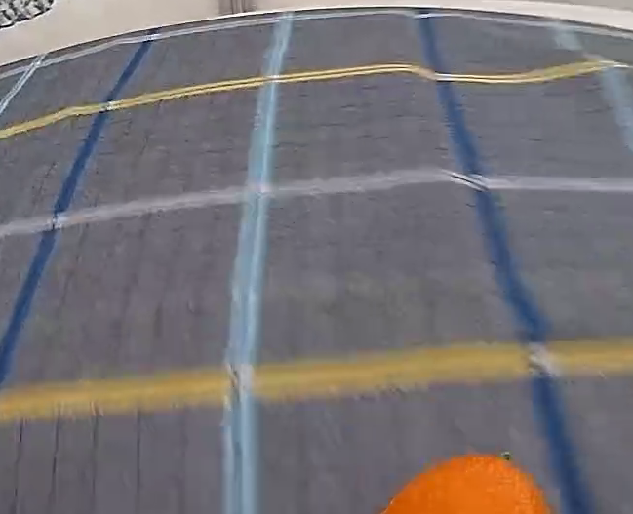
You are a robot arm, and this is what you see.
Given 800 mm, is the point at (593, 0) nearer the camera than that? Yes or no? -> yes
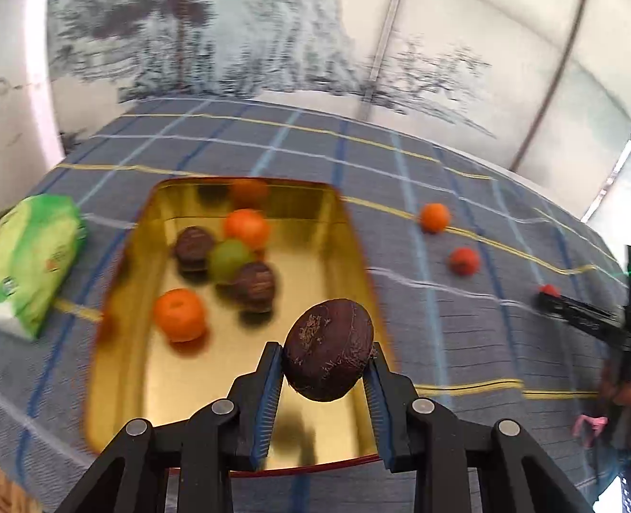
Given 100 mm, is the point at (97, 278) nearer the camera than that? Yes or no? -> no
